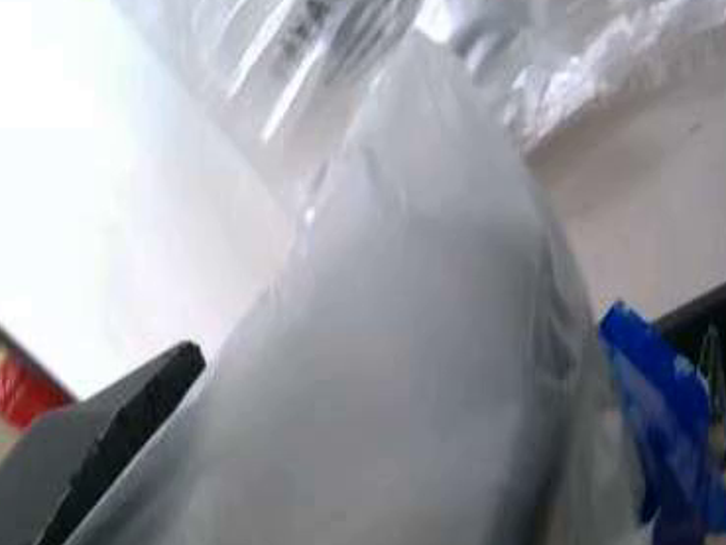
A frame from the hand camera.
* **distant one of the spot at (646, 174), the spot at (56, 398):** The spot at (56, 398).
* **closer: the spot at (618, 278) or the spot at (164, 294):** The spot at (618, 278).
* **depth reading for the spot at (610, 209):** 406 millimetres.
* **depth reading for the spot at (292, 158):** 426 millimetres.
